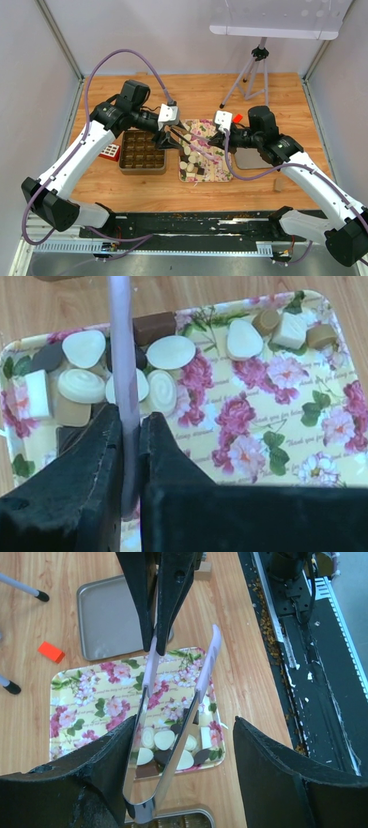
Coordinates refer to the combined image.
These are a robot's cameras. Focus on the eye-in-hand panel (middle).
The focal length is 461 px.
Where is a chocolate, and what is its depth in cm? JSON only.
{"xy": [171, 353], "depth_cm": 37.4}
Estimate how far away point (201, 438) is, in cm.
37.3
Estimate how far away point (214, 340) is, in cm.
40.0
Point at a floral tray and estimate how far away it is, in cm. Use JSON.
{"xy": [303, 440], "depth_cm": 38.9}
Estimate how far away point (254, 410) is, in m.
0.388
